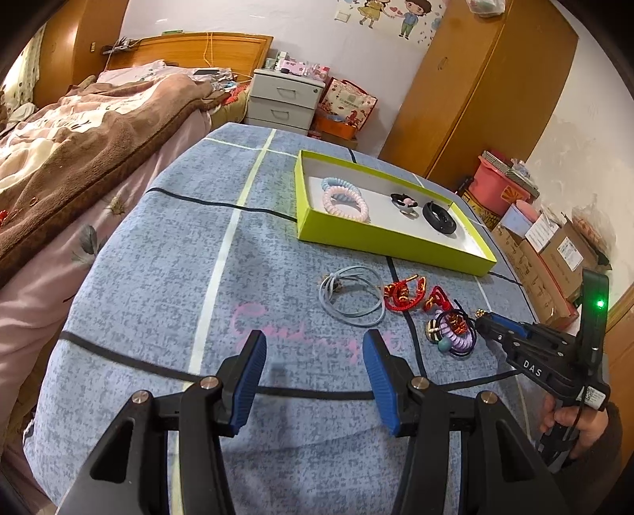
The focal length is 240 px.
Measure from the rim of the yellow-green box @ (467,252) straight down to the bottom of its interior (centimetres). ~3 cm
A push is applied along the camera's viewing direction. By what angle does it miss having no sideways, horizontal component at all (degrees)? ~49°
